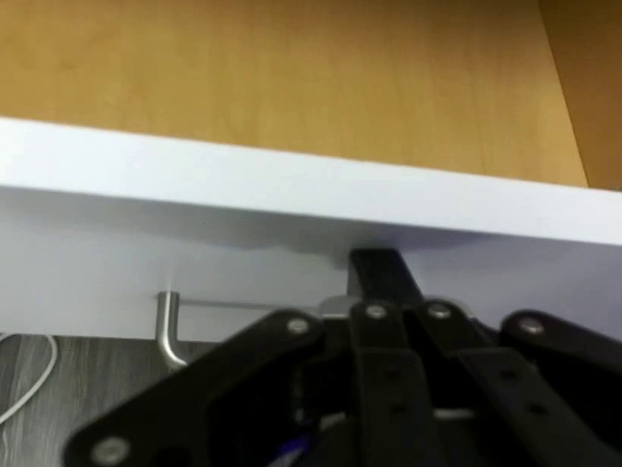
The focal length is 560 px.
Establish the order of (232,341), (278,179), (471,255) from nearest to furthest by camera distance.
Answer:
(232,341)
(278,179)
(471,255)

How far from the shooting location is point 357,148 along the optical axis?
284mm

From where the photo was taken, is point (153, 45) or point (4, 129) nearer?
point (4, 129)

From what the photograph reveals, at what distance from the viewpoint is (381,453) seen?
77mm

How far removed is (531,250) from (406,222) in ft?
0.140

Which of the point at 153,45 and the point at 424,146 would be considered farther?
the point at 424,146

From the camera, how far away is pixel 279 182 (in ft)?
0.456

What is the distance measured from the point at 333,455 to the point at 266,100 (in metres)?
0.216

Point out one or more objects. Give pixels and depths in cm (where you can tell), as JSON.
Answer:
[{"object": "metal pull handle", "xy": [167, 322]}, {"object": "drawer", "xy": [237, 63], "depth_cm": 28.0}]

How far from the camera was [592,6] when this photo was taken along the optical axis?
32.9 cm

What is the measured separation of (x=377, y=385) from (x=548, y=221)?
88mm

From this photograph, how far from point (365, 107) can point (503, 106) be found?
87 millimetres

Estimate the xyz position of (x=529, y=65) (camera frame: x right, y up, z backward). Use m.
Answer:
(0.131, 0.101, -0.345)

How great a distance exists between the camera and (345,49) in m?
0.305

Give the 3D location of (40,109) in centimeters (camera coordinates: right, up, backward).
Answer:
(-11.8, 5.4, -23.6)

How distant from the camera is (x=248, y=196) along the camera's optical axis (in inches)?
5.31

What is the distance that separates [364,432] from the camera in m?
0.083

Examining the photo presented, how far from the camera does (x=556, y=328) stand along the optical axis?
4.81 inches
